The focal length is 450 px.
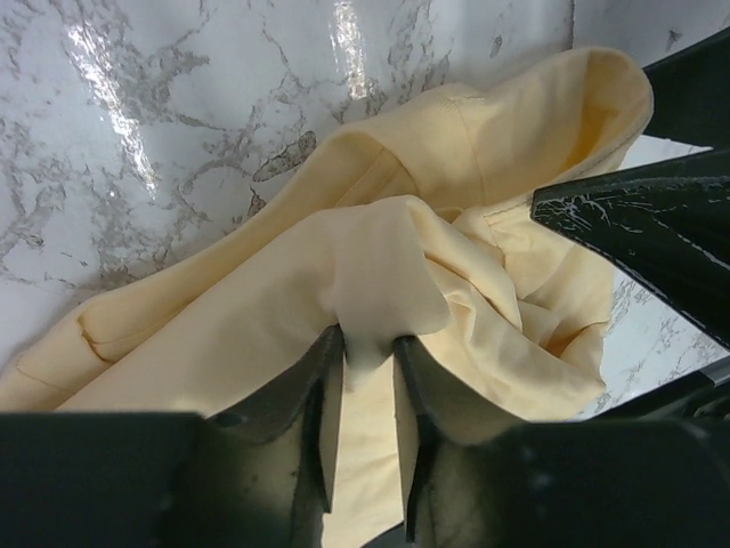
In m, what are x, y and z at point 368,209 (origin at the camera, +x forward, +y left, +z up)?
(0.142, 0.001, 0.021)

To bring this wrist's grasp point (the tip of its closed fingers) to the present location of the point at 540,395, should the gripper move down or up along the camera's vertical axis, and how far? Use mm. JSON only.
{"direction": "down", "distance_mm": 35}

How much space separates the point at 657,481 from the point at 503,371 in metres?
0.164

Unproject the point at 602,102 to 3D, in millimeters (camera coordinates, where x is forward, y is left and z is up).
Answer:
(169, -88, 66)

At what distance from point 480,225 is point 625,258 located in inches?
2.00

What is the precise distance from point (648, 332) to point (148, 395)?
327 mm

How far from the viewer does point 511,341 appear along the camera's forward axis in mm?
189

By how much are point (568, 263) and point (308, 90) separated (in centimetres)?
15.3

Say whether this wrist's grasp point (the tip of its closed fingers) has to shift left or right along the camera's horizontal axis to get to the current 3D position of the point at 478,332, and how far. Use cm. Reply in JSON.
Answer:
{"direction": "right", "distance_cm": 4.4}

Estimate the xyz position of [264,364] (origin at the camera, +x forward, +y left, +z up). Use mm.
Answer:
(155, 37, -31)

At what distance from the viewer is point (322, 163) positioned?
0.525ft

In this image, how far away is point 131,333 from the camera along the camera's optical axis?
171 mm

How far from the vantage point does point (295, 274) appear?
14.8 centimetres

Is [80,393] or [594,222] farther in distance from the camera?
[80,393]

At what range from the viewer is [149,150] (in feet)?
0.472

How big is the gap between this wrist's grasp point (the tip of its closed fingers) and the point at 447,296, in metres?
0.033

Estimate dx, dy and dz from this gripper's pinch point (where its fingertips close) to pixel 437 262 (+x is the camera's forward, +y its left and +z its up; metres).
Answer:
(0.009, -0.025, 0.024)

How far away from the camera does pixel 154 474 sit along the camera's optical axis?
0.031 meters

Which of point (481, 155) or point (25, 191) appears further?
point (481, 155)

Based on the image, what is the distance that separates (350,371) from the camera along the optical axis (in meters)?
0.142

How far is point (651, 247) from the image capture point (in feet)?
0.458

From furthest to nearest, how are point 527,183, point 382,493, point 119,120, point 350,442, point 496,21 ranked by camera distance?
point 382,493 → point 350,442 → point 527,183 → point 496,21 → point 119,120

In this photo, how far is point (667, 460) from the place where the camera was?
0.104 feet

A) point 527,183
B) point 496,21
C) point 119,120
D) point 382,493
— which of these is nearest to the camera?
point 119,120

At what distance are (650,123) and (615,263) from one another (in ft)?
0.227

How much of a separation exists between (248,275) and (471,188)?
93 millimetres
